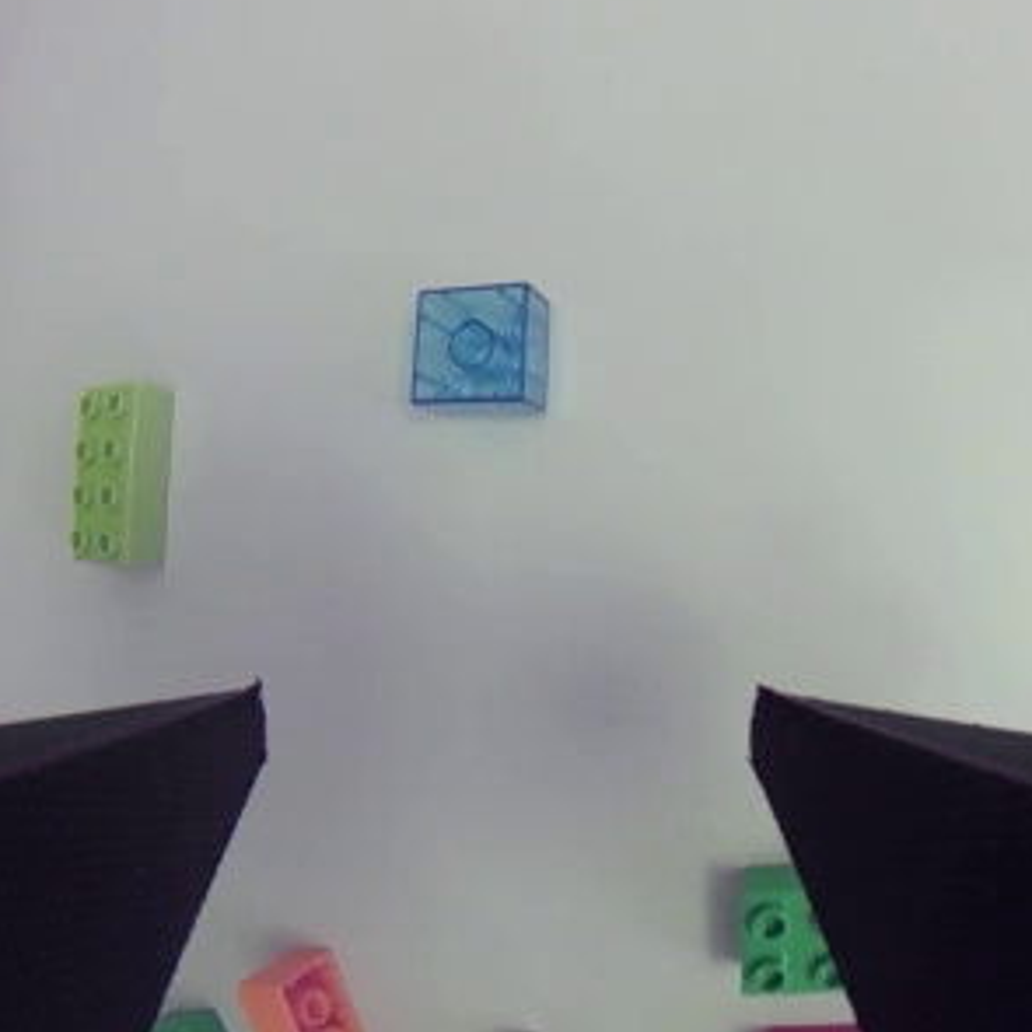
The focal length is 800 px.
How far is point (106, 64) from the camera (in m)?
0.30
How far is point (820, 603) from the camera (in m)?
0.19
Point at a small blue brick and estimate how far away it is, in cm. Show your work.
Position in the image: (477, 344)
Edges: (411, 348), (543, 348)
Apparent span = 543 − 411 = 132 px
Real span ≈ 3.5 cm
Distance = focal length × real span / apparent span = 800 × 3.5 / 132 = 21.2 cm
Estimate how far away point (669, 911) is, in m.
0.20
